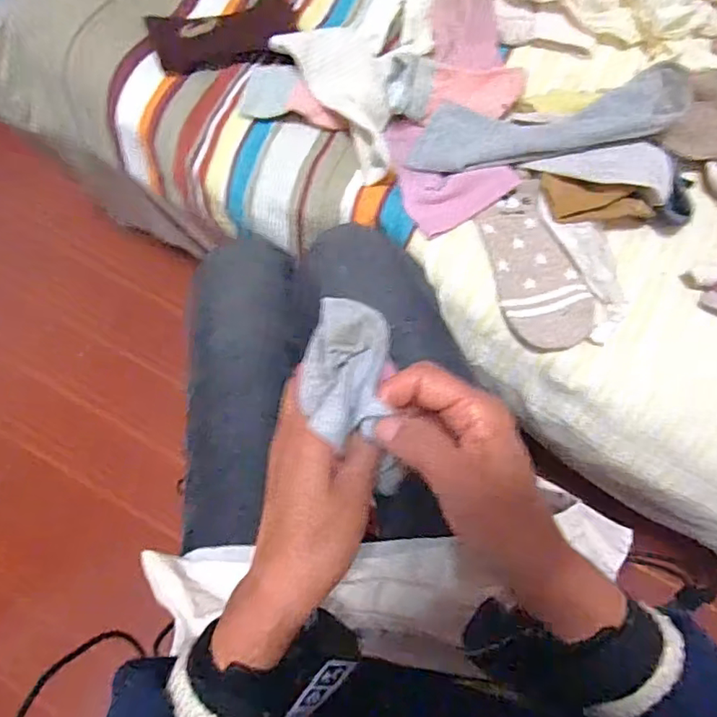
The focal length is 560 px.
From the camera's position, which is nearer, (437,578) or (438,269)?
(437,578)

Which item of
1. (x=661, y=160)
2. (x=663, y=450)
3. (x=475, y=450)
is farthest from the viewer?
(x=663, y=450)

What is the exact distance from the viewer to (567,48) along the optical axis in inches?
19.45

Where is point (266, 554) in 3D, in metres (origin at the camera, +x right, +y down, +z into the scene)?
(-0.048, 0.101, 0.295)

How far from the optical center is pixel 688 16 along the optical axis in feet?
1.503

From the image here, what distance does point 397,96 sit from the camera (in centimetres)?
46.2

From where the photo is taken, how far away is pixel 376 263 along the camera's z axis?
42.4cm

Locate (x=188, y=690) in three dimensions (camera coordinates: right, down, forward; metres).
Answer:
(-0.081, 0.156, 0.272)

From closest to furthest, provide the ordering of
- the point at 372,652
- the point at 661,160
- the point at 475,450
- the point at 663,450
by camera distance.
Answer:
1. the point at 475,450
2. the point at 372,652
3. the point at 661,160
4. the point at 663,450

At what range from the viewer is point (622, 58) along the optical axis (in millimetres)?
494

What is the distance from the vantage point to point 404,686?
36.2 centimetres

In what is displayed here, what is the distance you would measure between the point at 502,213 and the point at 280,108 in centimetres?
21.8

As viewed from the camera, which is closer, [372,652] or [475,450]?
[475,450]

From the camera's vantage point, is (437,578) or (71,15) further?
(71,15)

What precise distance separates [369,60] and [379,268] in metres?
0.201

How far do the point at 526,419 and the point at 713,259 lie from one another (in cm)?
21.0

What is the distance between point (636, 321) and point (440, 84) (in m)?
0.269

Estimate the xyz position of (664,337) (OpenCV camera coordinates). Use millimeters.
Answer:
(258, -19, 472)

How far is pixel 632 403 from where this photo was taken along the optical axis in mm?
471

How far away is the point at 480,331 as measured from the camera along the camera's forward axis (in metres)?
0.477

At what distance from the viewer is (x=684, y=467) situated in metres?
0.479

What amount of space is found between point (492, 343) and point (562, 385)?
0.068 m

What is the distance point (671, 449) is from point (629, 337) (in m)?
0.101
